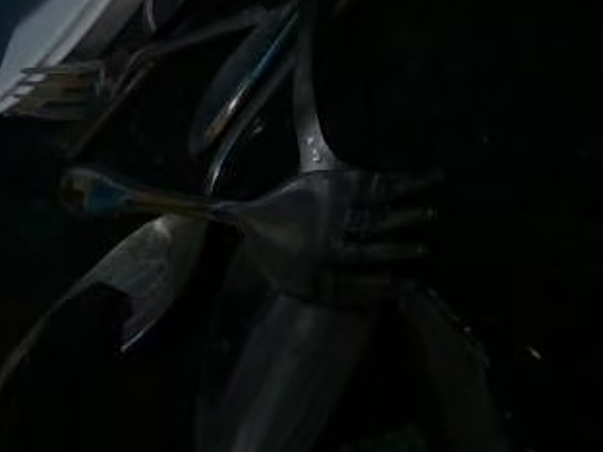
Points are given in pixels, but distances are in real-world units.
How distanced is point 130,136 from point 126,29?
55mm

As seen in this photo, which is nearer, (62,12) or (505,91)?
(505,91)

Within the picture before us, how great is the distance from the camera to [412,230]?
0.138m

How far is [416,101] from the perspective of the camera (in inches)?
6.31

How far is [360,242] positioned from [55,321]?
0.053 m

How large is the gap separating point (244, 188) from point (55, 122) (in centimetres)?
14.5

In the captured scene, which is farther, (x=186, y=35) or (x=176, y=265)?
(x=186, y=35)

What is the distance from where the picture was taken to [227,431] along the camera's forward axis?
13.3cm

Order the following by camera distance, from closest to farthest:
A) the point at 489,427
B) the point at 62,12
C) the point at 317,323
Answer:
1. the point at 489,427
2. the point at 317,323
3. the point at 62,12

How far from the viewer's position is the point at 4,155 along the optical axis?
0.341 meters

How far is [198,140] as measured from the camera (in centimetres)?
21.9

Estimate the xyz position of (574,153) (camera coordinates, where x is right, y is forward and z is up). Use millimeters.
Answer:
(43, 131, 12)

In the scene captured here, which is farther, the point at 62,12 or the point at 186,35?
the point at 62,12

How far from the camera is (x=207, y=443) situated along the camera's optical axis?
135 mm

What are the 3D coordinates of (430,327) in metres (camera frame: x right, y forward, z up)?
(0.015, 0.097, -0.012)

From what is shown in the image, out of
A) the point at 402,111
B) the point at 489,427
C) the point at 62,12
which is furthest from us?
the point at 62,12

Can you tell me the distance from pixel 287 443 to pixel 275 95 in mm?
92

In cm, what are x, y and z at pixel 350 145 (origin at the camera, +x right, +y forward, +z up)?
(1.0, 16.9, 1.7)

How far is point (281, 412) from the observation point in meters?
0.131

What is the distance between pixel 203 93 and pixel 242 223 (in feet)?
0.301

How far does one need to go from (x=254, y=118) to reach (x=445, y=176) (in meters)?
0.069

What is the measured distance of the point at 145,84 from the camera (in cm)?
26.3

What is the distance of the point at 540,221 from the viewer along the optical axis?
131mm
